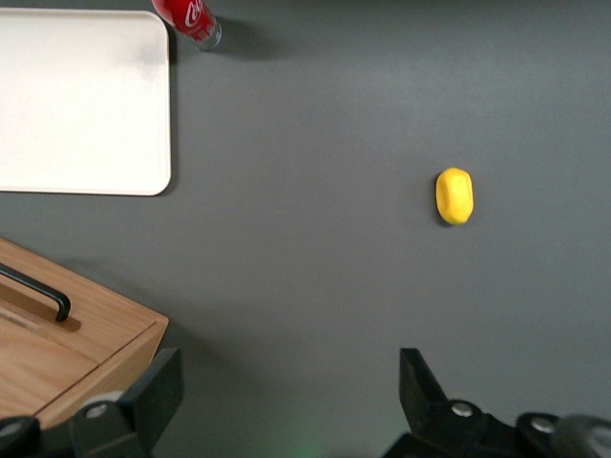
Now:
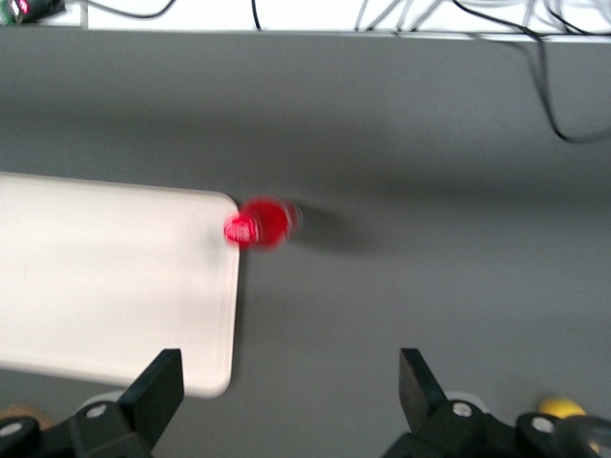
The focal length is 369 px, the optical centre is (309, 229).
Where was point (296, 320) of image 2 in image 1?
[223, 122]
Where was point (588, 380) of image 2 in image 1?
[468, 155]
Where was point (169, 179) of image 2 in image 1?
[102, 2]
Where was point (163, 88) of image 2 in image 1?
out of view
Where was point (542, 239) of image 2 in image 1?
[424, 35]
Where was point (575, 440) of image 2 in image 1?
on the gripper
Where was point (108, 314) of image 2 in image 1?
[57, 132]
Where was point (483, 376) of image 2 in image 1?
[384, 159]
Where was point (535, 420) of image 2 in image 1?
on the gripper
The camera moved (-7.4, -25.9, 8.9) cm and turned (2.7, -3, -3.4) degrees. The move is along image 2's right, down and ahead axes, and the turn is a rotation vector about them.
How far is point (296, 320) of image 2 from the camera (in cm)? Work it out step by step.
Same point in image 1: (223, 122)
Lens distortion: small
Corrected for the turn = (223, 122) rotated by (-2.7, 3, 3.4) degrees = (250, 137)
Disparity in y = 137 - 320 = -183 px
Pixels from centre = 137 - 229 = -92 px
Depth = (focal length * move down - pixels from centre * move ahead) / disparity = (369 * (-25.9) - (-92) * 8.9) / (-183) = (-9557.1 - (-818.8)) / (-183) = -8738.3 / (-183) = 47.8 cm
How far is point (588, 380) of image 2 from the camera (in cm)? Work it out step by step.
Same point in image 1: (468, 155)
Lens distortion: small
Corrected for the turn = (468, 155) rotated by (-2.7, 3, 3.4) degrees = (494, 182)
Disparity in y = 182 - 380 = -198 px
Pixels from centre = 182 - 229 = -47 px
Depth = (focal length * move down - pixels from centre * move ahead) / disparity = (369 * (-25.9) - (-47) * 8.9) / (-198) = (-9557.1 - (-418.3)) / (-198) = -9138.8 / (-198) = 46.2 cm
